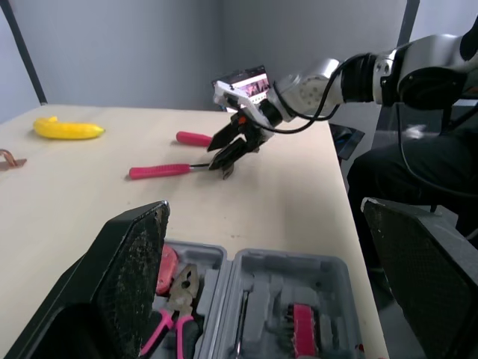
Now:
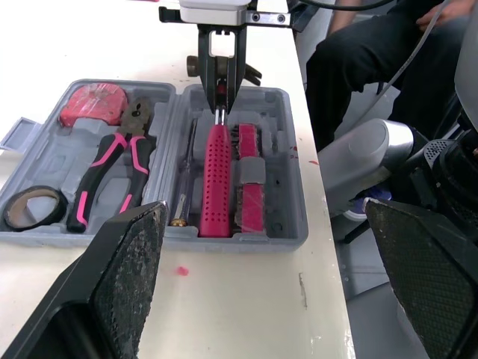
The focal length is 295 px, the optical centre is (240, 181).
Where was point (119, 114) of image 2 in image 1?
[168, 283]
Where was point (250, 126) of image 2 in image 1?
[306, 309]
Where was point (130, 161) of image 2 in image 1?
[174, 348]
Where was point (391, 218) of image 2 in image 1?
on the gripper
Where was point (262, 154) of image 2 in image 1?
[321, 350]
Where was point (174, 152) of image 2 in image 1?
[222, 344]
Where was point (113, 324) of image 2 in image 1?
on the gripper
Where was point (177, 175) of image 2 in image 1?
out of view
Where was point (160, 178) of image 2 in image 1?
out of view
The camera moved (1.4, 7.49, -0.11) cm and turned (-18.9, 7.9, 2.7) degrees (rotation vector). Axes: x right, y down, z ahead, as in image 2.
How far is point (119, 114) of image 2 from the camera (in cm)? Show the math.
Match in image 1: (168, 283)
Lens distortion: small
With the camera's turn undone = (168, 283) rotated by (18.9, -7.9, -2.7) degrees = (131, 188)
Disparity in y = 188 − 114 = 74 px
Pixels from centre = 188 − 181 = 7 px
Depth = (focal length × move down − pixels from centre × move ahead) ÷ disparity = (295 × 7.49 − 7 × (-0.11)) ÷ 74 = (2209.55 − (-0.77)) ÷ 74 = 2210.32 ÷ 74 = 29.9 cm
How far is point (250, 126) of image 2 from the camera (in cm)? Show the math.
Match in image 1: (306, 309)
Lens distortion: small
With the camera's turn undone = (306, 309) rotated by (18.9, -7.9, -2.7) degrees = (264, 201)
Disparity in y = 201 − 126 = 75 px
Pixels from centre = 201 − 181 = 20 px
Depth = (focal length × move down − pixels from centre × move ahead) ÷ disparity = (295 × 7.49 − 20 × (-0.11)) ÷ 75 = (2209.55 − (-2.2)) ÷ 75 = 2211.75 ÷ 75 = 29.5 cm
